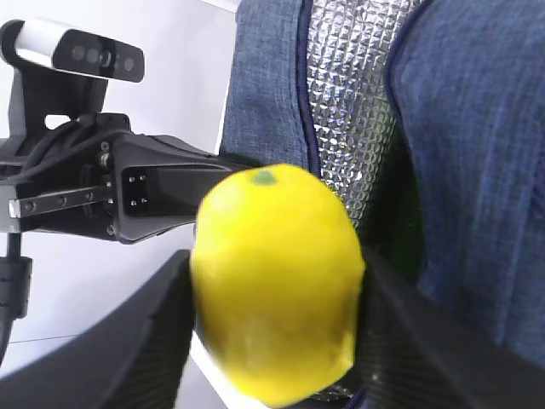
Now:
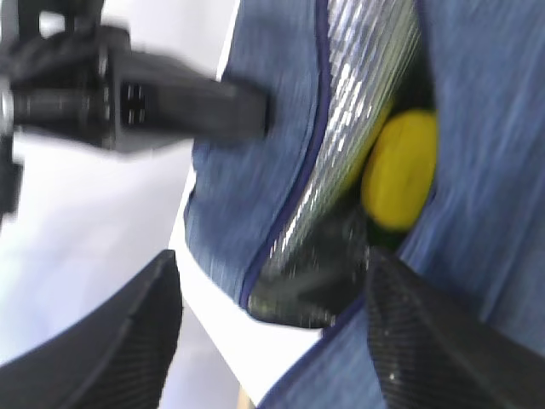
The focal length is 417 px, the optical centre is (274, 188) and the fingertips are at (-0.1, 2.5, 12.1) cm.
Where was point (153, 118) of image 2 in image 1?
[155, 201]
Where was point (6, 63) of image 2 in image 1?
[12, 164]
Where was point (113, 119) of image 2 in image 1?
[116, 207]
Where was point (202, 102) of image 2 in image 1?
[200, 180]
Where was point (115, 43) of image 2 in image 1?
[115, 130]
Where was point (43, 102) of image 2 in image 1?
[49, 199]
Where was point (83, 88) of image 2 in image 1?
[87, 180]
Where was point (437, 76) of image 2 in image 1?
[413, 152]
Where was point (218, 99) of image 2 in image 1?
[215, 175]
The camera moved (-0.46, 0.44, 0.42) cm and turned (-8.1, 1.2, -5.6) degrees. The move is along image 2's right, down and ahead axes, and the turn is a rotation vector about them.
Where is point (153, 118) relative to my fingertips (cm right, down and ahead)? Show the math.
In image 1: (155, 201)
Lens distortion: small, but the shift is too small to rely on once the turn is undone
Estimated depth ~ 19.2 cm
Right of the camera = (x - centre x) * depth / focal length = (153 - 274) * 19.2 / 417 = -5.6 cm
Down from the camera = (y - centre y) * depth / focal length = (118 - 188) * 19.2 / 417 = -3.2 cm
Offset = (right, down, depth) - fingertips = (-5.6, -3.2, 19.2) - (-0.1, 2.5, 12.1) = (-5.5, -5.7, 7.1) cm
Between the fingers? no
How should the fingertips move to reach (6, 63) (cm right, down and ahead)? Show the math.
In image 1: (12, 164)
Lens distortion: small
With the camera's turn undone = (12, 164) rotated by (8.1, -1.2, 5.6) degrees = (0, 76)
Shift in y = 76 - 63 = 13 px
Pixels from centre = 76 - 188 = -112 px
Depth = (focal length * move down - pixels from centre * move ahead) / shift = (417 * 0.44 - (-112) * 0.42) / 13 = (183.48 - (-47.04)) / 13 = 230.52 / 13 = 17.7 cm
Right of the camera = (x - centre x) * depth / focal length = (6 - 274) * 17.7 / 417 = -11.4 cm
Down from the camera = (y - centre y) * depth / focal length = (63 - 188) * 17.7 / 417 = -5.3 cm
Offset = (right, down, depth) - fingertips = (-11.4, -5.3, 17.7) - (-0.1, 2.5, 12.1) = (-11.3, -7.8, 5.6) cm
Between the fingers? no
